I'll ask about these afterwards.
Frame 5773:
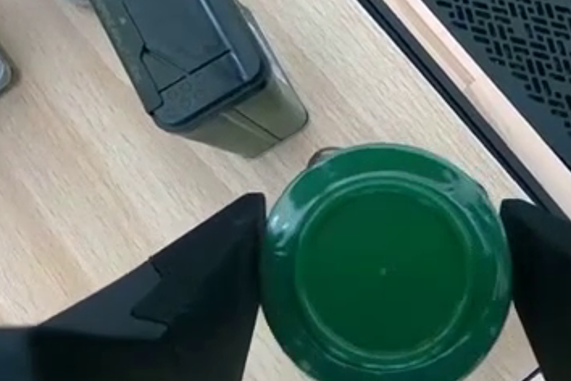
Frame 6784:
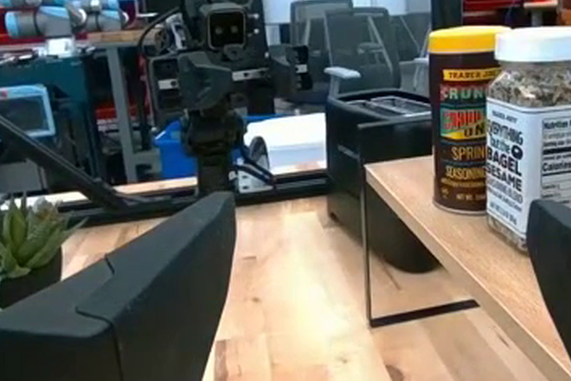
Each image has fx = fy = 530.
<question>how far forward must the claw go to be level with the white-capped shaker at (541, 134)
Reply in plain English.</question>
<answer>About 125 millimetres along the axis.</answer>
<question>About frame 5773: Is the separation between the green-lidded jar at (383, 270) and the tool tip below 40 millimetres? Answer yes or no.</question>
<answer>Yes</answer>
